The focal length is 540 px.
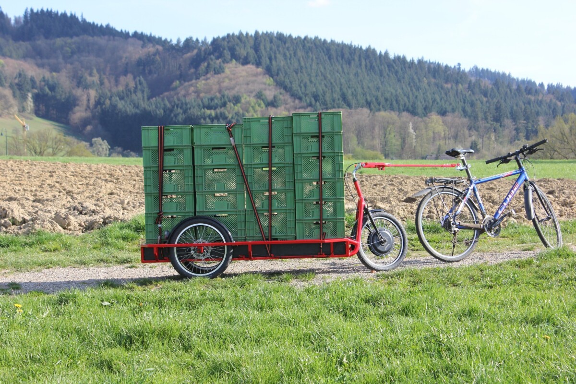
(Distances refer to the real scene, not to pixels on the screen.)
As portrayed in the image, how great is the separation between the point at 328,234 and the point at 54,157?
44.8m

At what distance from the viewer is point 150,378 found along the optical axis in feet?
11.4

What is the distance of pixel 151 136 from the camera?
682 centimetres

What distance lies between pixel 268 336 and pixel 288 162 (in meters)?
3.05

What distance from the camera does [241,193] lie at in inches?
269

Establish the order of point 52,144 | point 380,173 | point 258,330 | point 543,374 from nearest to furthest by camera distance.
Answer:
point 543,374
point 258,330
point 380,173
point 52,144

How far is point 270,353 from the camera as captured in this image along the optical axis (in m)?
3.77

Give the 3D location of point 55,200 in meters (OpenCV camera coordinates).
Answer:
(-6.14, 0.22, 14.16)

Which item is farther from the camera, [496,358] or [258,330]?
[258,330]

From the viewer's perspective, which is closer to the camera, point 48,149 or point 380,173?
point 380,173

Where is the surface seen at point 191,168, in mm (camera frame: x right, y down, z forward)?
(-1227, -303, 6824)

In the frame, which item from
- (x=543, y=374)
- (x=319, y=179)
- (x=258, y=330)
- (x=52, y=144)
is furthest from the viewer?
(x=52, y=144)

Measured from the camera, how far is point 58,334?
14.1 feet

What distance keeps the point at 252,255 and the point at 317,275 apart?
88 cm

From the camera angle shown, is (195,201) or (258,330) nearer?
(258,330)

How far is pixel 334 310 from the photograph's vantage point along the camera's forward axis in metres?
4.78

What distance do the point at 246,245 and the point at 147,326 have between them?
8.62 feet

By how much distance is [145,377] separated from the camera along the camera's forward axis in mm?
3463

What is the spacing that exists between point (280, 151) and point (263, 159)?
0.80ft

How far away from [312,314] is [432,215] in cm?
629

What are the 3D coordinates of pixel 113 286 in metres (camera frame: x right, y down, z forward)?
(-2.14, 1.16, 6.55)

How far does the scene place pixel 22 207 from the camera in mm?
13250

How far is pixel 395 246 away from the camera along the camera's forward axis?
7.36m
